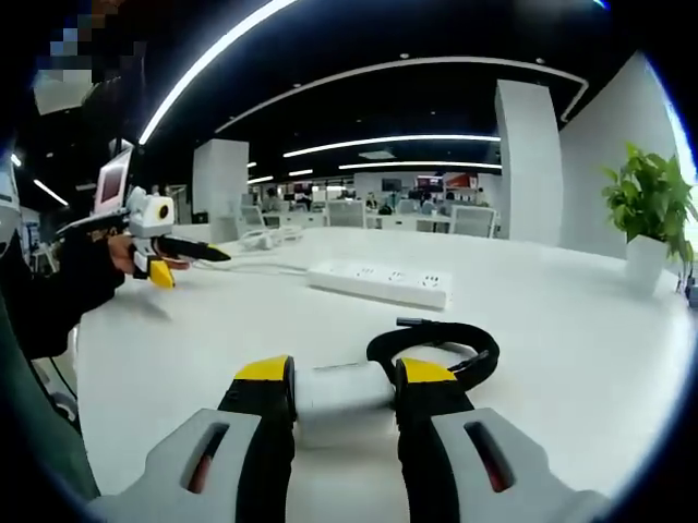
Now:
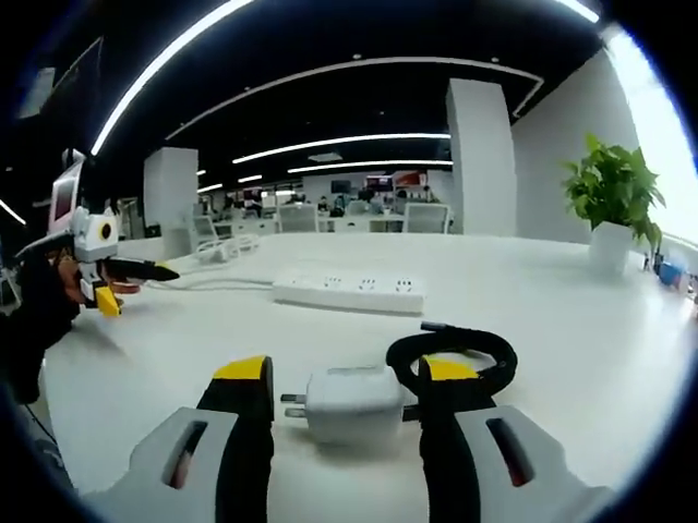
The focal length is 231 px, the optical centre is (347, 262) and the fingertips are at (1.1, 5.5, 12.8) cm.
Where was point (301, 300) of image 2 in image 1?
[333, 287]
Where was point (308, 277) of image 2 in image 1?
[342, 267]
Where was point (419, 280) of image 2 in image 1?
[446, 277]
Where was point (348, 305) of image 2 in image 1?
[376, 295]
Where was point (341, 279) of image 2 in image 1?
[373, 270]
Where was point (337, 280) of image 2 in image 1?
[369, 271]
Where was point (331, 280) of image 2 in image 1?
[363, 271]
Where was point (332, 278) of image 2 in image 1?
[364, 269]
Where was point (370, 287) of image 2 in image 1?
[398, 279]
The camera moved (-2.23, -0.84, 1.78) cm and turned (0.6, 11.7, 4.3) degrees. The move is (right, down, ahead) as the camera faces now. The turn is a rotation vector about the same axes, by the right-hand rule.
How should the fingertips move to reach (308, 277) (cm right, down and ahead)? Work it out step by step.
Match in image 1: (342, 267)
Lens distortion: too large to triangulate
Estimated depth ≈ 32.9 cm
Right of the camera = (x - centre x) * depth / focal length = (308 - 347) * 32.9 / 231 = -5.6 cm
Down from the camera = (y - centre y) * depth / focal length = (277 - 262) * 32.9 / 231 = 2.1 cm
Offset = (right, down, depth) - fingertips = (-5.6, 2.1, 32.9) - (1.1, 5.5, 12.8) = (-6.7, -3.4, 20.1) cm
Is that point where the fingertips would close? no
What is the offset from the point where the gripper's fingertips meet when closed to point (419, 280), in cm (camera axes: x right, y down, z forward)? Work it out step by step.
Match in image 1: (446, 277)
Lens distortion: too large to triangulate
Estimated depth ≈ 28.8 cm
Right of the camera ≈ 9.3 cm
Down from the camera ≈ 2.4 cm
Offset = (right, down, depth) - fingertips = (9.3, 2.4, 28.8) - (1.1, 5.5, 12.8) = (8.2, -3.1, 16.0) cm
Is that point where the fingertips would close? no
